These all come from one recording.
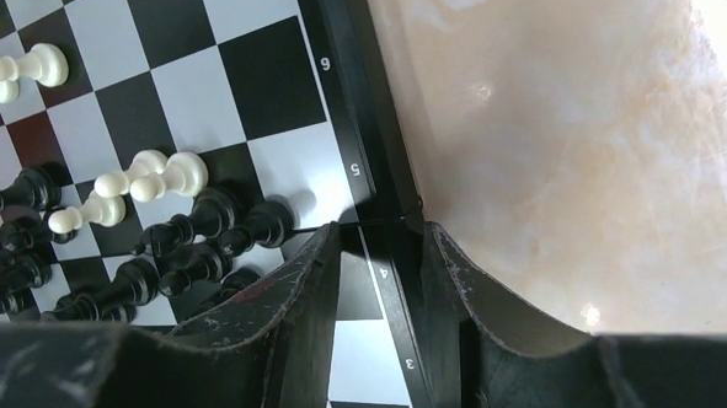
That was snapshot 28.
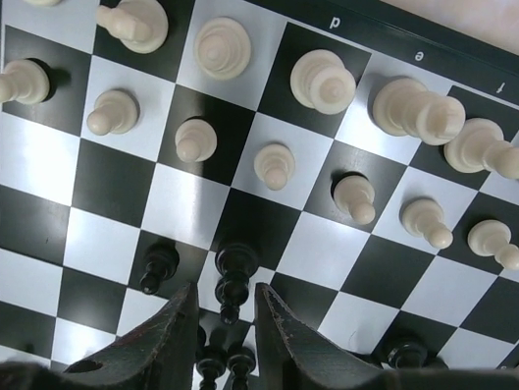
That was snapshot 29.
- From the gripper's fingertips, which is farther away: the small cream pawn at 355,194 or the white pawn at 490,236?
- the white pawn
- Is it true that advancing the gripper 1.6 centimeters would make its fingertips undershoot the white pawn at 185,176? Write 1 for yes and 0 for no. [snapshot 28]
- 1
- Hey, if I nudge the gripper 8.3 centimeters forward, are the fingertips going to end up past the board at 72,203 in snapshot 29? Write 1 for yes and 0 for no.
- 1
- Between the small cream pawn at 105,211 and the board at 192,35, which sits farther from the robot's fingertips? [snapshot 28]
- the small cream pawn
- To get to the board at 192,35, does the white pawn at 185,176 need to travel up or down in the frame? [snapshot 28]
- up
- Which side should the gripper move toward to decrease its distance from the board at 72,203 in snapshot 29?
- left
